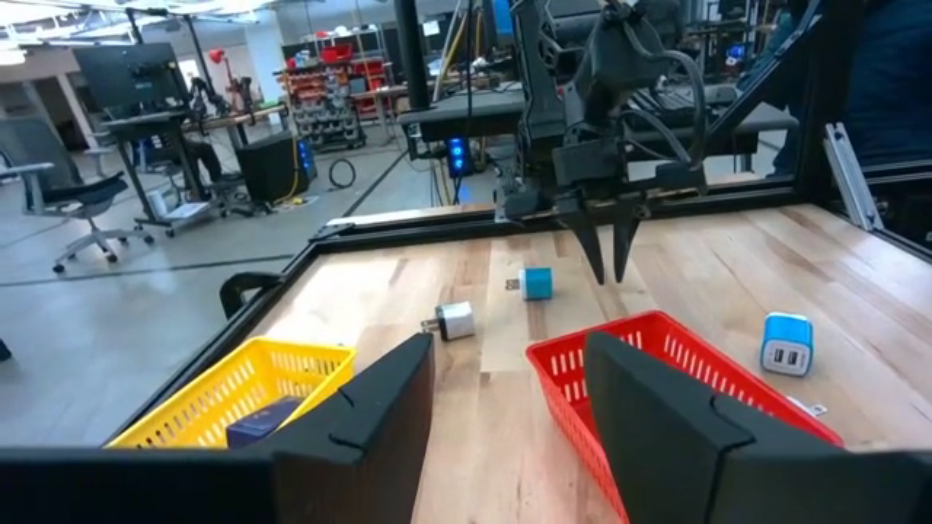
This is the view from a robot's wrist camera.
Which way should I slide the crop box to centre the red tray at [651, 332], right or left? Right
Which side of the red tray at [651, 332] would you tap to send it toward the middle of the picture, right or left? Right
